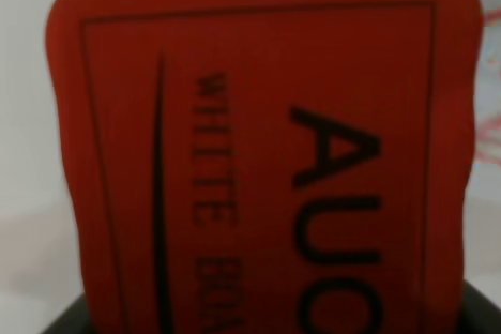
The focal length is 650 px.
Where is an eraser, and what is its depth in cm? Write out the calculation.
Pixel: (268, 180)
Endpoints: (64, 170), (470, 170)
Size in the image = 470 − 64 = 406 px
True size ≈ 5.7 cm
Distance from the camera = focal length × true size ÷ size in the image = 650 × 5.7 ÷ 406 = 9.1 cm
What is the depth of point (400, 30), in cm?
8.6
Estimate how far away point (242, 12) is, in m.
0.085
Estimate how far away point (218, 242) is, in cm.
9.4
